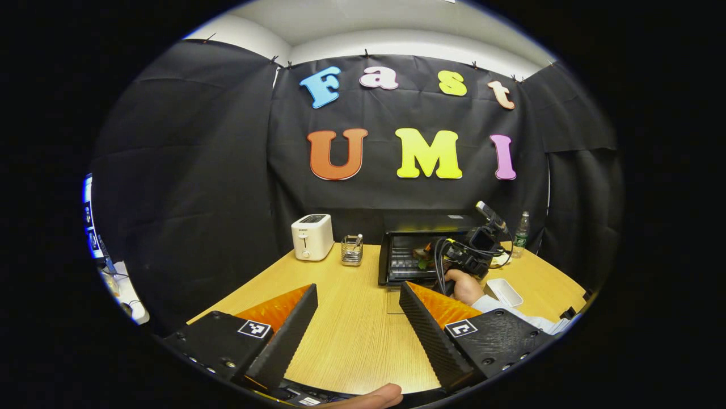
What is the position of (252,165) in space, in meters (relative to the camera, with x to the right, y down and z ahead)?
(-0.501, -0.227, 0.715)

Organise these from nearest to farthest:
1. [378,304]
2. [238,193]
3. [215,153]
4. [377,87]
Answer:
[378,304], [215,153], [238,193], [377,87]

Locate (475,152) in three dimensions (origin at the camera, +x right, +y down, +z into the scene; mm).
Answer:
(585, -325, 751)

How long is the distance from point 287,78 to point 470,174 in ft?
3.91

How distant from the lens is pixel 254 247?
760 millimetres

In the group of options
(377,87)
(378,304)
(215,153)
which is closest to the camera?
(378,304)

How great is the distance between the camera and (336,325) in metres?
0.30

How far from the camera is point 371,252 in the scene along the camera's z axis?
69.7cm

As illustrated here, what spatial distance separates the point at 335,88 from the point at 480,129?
829 mm

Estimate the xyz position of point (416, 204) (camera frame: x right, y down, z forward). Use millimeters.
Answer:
(255, -23, 803)

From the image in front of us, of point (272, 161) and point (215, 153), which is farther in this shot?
point (272, 161)

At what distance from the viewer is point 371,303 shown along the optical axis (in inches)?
15.21

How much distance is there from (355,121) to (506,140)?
2.768 feet

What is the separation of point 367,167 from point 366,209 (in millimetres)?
222

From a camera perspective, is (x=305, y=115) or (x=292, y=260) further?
(x=305, y=115)

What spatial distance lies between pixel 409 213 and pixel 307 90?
952mm

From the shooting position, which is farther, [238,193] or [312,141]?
[312,141]

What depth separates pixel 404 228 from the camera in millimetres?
436

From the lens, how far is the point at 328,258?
0.63m

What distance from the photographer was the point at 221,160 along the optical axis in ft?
1.85

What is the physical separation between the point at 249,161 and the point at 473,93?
51.11 inches

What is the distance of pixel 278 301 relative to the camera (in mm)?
102

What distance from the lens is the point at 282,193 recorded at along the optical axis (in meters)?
0.88
